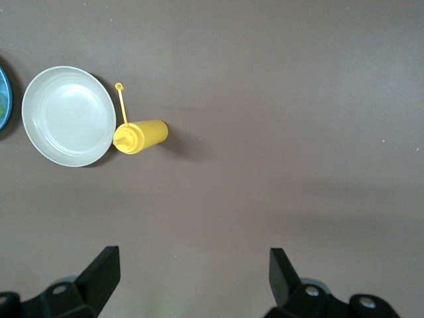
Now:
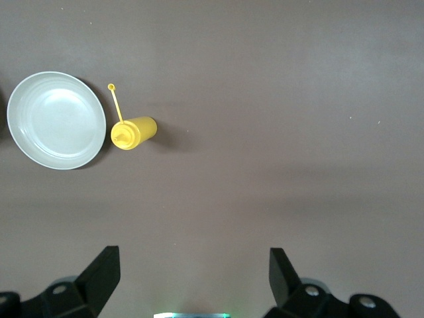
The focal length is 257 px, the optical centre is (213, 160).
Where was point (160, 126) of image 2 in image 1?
[171, 131]
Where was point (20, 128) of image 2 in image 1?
[33, 121]
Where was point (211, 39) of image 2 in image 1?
[233, 43]
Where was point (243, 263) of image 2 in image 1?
[246, 286]
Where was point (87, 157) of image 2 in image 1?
[95, 156]
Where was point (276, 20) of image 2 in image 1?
[307, 27]
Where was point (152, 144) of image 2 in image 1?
[162, 149]
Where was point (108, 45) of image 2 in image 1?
[127, 43]
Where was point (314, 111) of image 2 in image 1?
[341, 130]
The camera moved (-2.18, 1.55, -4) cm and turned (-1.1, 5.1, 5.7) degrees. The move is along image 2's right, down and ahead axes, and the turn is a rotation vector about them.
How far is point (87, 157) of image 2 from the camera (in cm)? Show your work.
Same point in image 1: (95, 156)
Lens distortion: small
Without the rotation = (95, 156) rotated by (1.1, -5.1, -5.7) degrees = (66, 164)
Shift in x = 66 - 87 = -21 px
Pixels from centre = 66 - 213 = -147 px
Depth = (focal length × move right - pixels from centre × move ahead) / shift = (257 × (-2.18) - (-147) × (-4)) / (-21) = (-560.26 - 588) / (-21) = -1148.26 / (-21) = 54.7 cm
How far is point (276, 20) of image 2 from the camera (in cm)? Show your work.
Same point in image 1: (307, 27)
Lens distortion: small
Without the rotation = (307, 27) rotated by (1.1, -5.1, -5.7) degrees = (269, 17)
Shift in x = 269 - 276 = -7 px, too small to triangulate
Estimated depth ≈ 50.8 cm
